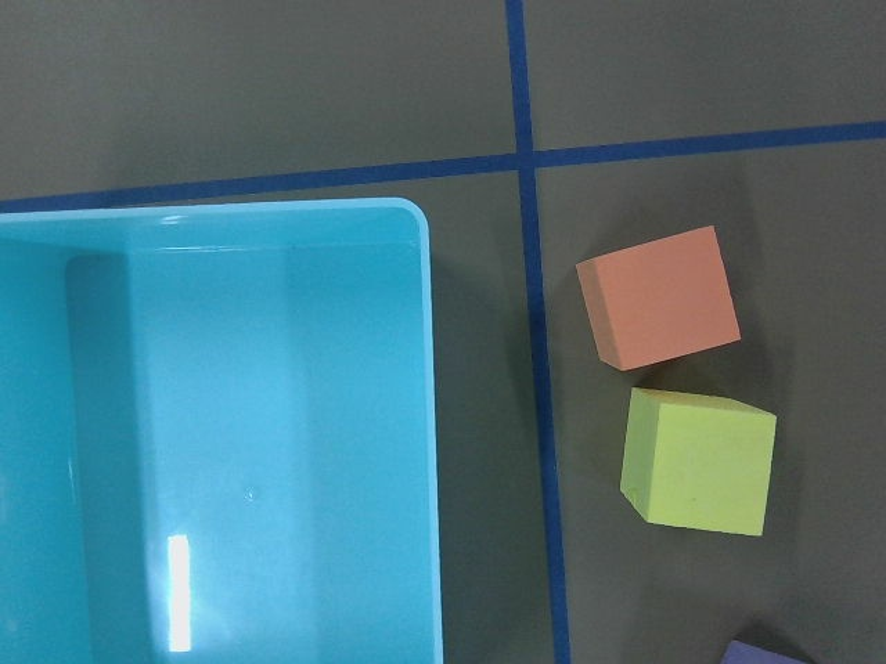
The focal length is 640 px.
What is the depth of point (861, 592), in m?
0.40
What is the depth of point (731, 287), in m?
0.39
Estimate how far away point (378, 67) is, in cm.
38.8
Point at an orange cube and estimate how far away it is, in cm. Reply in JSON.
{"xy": [656, 296], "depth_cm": 33.2}
